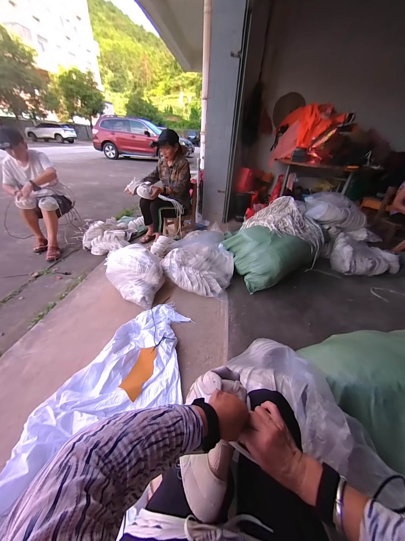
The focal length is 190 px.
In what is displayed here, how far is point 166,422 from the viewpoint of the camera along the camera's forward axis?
27.0 centimetres

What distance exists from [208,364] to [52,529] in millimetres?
905

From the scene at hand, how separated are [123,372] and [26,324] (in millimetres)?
892

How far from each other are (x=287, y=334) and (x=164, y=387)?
0.793 metres

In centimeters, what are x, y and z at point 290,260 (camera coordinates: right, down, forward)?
(66.4, -7.3, 145.1)

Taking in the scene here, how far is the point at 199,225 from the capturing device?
2.796 m

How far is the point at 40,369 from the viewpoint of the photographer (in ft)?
3.279

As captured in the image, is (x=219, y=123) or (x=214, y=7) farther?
(x=219, y=123)

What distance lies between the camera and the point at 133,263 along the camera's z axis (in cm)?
135.3

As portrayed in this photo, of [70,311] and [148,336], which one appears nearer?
[148,336]

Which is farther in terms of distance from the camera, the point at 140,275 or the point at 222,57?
the point at 222,57

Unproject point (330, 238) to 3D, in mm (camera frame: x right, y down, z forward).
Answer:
(1372, -345, 2072)

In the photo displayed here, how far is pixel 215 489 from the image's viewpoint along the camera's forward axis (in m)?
0.333

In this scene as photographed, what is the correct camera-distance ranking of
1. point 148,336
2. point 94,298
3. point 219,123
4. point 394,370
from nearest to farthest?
1. point 394,370
2. point 148,336
3. point 94,298
4. point 219,123

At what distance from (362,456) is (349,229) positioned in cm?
203.4

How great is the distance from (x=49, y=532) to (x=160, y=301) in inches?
51.17

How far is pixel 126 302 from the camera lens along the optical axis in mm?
1405

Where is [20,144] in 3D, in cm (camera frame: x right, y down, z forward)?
(-182.6, -126.1, 193.0)

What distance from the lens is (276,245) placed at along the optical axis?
1.383 meters

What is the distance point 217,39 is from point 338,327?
2.558 metres

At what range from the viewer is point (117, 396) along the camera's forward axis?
835 millimetres

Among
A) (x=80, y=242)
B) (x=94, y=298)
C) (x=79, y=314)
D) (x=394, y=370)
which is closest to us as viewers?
(x=394, y=370)

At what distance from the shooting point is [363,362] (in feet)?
2.395
